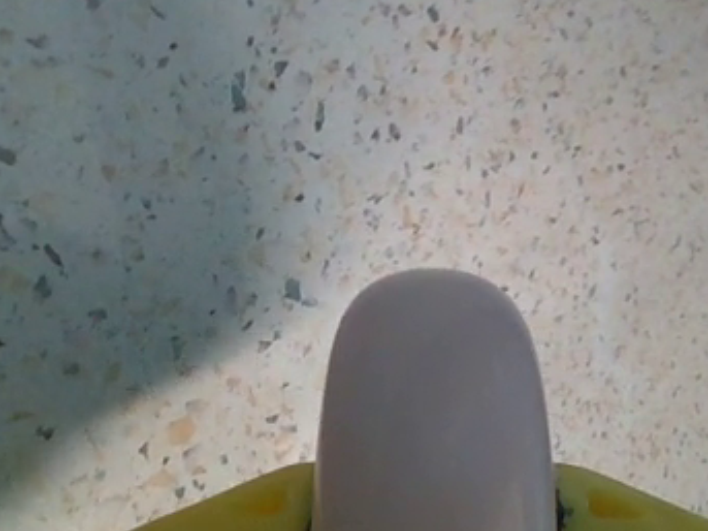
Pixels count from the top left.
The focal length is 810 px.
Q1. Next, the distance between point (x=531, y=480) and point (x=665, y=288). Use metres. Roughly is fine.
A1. Approximately 0.18 m.

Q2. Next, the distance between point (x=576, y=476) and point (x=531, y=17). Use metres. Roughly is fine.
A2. Approximately 0.12 m.

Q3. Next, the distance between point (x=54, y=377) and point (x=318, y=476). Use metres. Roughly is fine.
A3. Approximately 0.05 m.

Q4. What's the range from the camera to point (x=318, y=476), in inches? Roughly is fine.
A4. 3 in, roughly.

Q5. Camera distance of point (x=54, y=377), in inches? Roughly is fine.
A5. 4 in or so.

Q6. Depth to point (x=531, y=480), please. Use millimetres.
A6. 68 mm.

